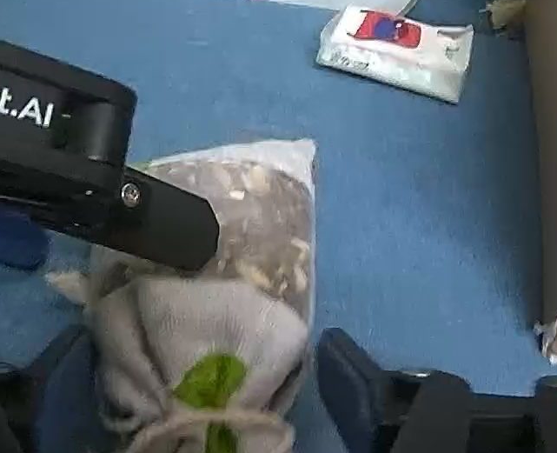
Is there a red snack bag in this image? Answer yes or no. No
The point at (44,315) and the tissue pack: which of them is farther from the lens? The tissue pack
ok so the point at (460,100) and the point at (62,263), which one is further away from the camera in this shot The point at (460,100)
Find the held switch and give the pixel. No held switch in view
